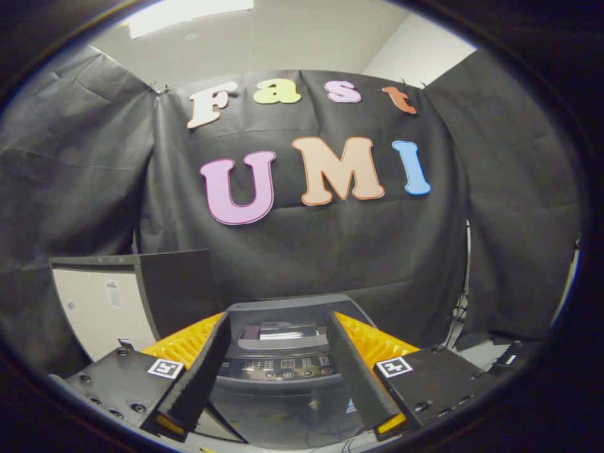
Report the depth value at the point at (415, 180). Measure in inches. around 30.5 inches
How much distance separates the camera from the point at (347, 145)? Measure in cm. around 76.6 centimeters
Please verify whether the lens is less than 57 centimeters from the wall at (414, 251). nope
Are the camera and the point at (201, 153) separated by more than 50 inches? nope
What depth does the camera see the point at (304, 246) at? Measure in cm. around 73.5 centimeters
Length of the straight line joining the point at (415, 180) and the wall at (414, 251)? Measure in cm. around 34.7 centimeters
